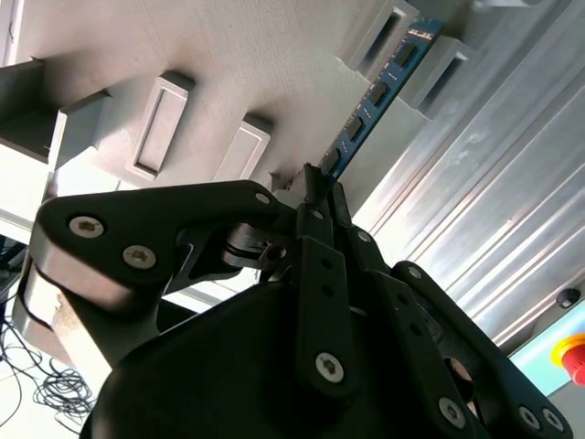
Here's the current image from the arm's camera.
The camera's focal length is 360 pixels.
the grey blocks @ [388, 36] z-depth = 0.162 m
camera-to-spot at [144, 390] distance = 0.055 m
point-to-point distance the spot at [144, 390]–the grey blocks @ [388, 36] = 0.166 m
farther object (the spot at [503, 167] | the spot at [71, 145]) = the spot at [503, 167]
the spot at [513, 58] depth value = 0.190 m
